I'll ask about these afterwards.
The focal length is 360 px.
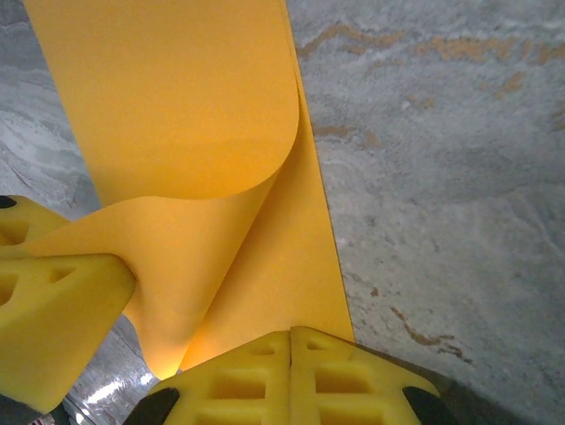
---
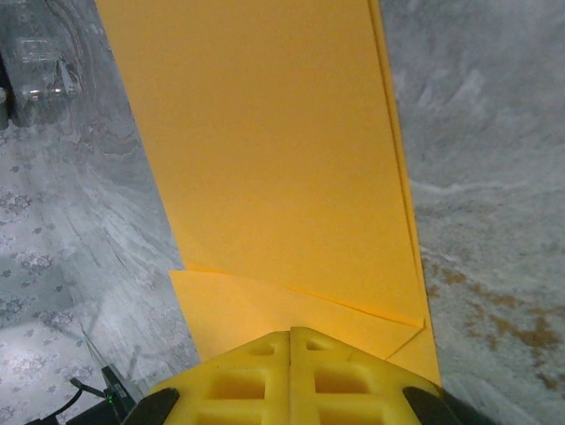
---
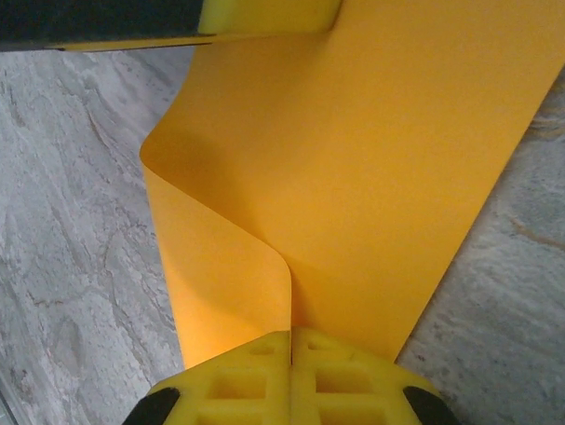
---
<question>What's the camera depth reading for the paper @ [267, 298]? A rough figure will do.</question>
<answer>10 centimeters</answer>
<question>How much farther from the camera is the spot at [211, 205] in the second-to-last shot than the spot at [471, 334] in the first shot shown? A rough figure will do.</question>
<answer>5 centimeters</answer>
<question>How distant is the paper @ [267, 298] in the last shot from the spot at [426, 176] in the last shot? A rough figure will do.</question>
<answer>5 centimeters</answer>
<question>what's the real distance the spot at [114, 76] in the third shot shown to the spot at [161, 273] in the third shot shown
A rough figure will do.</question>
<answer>8 centimeters</answer>
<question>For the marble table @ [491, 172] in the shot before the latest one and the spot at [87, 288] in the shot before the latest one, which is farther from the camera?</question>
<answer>The spot at [87, 288] in the shot before the latest one</answer>
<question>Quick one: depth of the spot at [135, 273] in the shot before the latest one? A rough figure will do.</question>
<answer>22 centimeters</answer>
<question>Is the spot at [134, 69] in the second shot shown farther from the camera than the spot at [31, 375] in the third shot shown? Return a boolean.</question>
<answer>False</answer>
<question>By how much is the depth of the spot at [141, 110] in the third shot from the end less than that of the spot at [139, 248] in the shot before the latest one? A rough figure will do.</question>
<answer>9 centimeters</answer>
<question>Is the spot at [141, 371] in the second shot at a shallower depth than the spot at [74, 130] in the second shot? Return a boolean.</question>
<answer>False</answer>
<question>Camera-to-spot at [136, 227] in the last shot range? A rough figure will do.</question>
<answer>14 centimeters</answer>
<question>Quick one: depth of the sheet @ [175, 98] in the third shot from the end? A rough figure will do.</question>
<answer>9 centimeters</answer>
